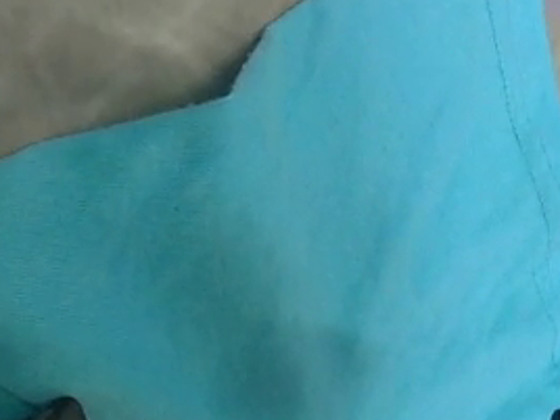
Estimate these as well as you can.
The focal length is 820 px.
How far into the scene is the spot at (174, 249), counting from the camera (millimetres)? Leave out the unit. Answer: 163
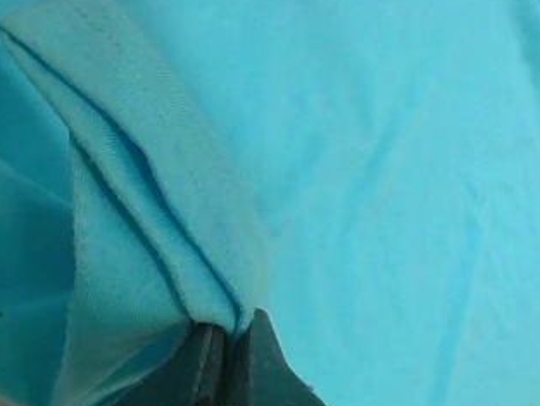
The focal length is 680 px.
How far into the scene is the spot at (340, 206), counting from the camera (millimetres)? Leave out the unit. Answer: 327
